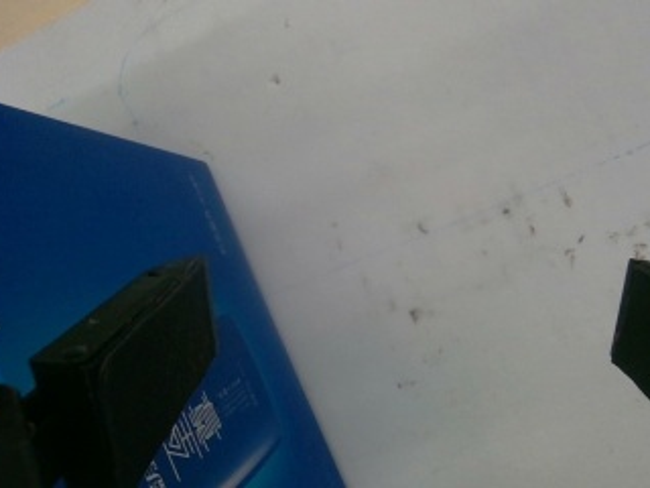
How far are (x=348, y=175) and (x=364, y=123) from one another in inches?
1.22

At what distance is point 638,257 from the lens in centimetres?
21.7

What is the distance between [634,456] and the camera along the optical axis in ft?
0.738

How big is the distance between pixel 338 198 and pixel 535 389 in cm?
15.5

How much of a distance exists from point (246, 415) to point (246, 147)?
15.0 cm

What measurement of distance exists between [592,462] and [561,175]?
6.32 inches

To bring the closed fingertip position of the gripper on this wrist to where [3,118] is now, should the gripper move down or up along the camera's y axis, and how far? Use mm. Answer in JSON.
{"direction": "up", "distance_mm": 46}

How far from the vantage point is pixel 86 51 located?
0.940ft

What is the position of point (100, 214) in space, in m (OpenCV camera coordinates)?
(-0.080, -0.011, 0.166)

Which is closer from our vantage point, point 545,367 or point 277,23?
point 545,367

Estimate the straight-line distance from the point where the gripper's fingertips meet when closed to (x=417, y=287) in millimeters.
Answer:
140

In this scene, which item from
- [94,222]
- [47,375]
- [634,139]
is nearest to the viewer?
[47,375]

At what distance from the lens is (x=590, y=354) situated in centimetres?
22.7

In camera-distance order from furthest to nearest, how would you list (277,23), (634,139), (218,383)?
(277,23) → (634,139) → (218,383)

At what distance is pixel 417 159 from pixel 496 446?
170mm

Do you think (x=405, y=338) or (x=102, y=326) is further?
(x=405, y=338)

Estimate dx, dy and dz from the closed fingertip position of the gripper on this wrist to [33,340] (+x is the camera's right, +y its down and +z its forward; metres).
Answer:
(-0.096, 0.018, 0.010)

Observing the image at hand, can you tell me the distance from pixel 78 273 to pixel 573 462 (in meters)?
0.260

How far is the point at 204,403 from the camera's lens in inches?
6.92

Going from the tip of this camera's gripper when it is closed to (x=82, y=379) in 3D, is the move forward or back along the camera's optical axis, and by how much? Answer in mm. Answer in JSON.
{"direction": "back", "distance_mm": 52}

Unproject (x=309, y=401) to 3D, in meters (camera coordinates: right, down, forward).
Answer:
(-0.009, 0.095, 0.267)

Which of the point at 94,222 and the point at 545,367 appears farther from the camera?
the point at 545,367

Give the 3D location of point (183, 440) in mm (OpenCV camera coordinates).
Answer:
(-48, 68, 157)

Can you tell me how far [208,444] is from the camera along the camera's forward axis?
16.8cm

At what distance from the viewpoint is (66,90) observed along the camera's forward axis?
291 millimetres

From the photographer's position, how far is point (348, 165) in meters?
0.252

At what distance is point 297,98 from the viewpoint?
0.257 meters
